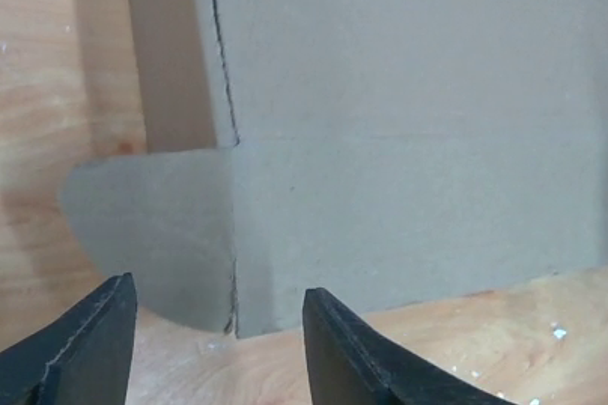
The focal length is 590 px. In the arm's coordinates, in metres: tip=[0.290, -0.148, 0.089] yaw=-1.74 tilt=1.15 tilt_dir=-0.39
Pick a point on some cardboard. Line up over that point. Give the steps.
Cardboard: pixel (410, 101)
Spot straight below the gripper: (191, 298)
Offset right in the image ≈ 0.082 m
Offset up in the image ≈ 0.076 m
Image right, in the arm's axes = (cos(yaw), sin(yaw)) = (cos(-1.74), sin(-1.74)) = (-0.168, -0.986)
Image up, in the arm's axes = (-sin(yaw), cos(yaw)) = (0.986, -0.168)
Move = offset right * image right + offset up * image up = 0.082 * (-0.168, -0.986) + 0.076 * (0.986, -0.168) = (0.061, -0.094) m
New position = tip + move = (0.290, -0.148) + (0.061, -0.094) = (0.351, -0.242) m
Length of the move = sqrt(0.061^2 + (-0.094)^2) = 0.112 m
Lined up before moving (within 0.02 m)? 0.112 >= 0.02, so no
